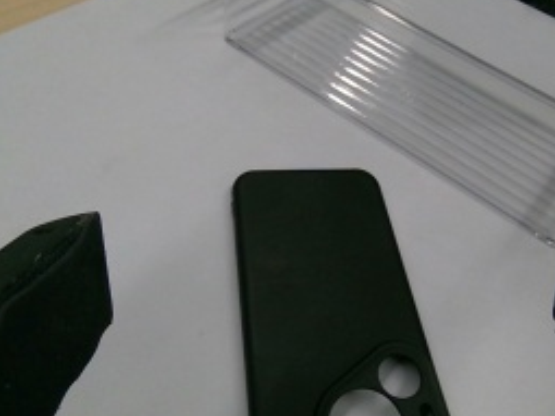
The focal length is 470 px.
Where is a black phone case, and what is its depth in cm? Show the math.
Location: (329, 312)
Opposite edges: (245, 341), (421, 326)
Apparent size = sqrt((421 - 245)^2 + (341 - 326)^2) = 177 px
True size: about 7.6 cm
Depth = focal length * true size / apparent size = 470 * 7.6 / 177 = 20.2 cm
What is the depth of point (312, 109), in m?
0.293
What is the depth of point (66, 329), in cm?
6.9
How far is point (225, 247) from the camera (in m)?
0.228
